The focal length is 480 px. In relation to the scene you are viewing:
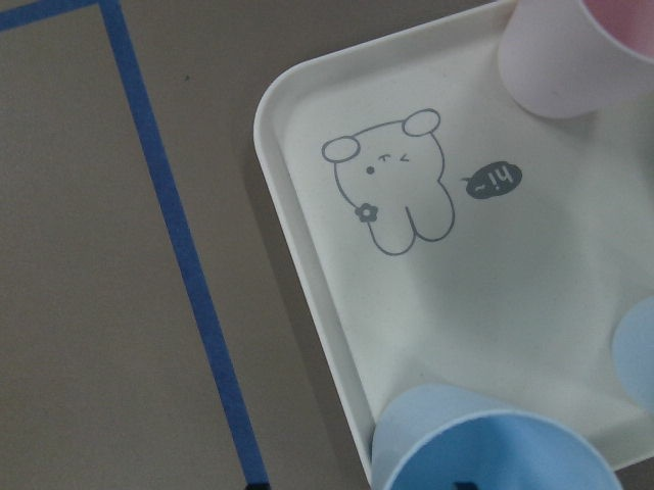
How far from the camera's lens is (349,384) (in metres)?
0.221

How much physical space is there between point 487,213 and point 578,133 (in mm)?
61

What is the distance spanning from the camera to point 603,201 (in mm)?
230

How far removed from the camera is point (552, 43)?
0.169 meters

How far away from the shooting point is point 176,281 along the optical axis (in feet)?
0.731

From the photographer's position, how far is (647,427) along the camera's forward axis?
221mm

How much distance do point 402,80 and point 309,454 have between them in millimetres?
183

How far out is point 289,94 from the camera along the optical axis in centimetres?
22.5

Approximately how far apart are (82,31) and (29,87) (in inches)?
1.47

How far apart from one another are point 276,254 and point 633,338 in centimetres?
17.5

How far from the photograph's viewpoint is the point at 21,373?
21.8cm

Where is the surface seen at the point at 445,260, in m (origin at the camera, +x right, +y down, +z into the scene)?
(0.056, 0.006, 0.226)

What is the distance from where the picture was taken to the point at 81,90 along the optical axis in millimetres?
228

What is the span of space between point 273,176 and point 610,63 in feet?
0.445

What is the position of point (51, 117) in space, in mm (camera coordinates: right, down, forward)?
(-132, -62, 226)

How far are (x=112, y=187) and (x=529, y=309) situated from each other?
206 millimetres

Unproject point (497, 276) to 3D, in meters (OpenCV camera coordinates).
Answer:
(0.081, 0.014, 0.226)

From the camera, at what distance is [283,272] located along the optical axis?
0.225 m
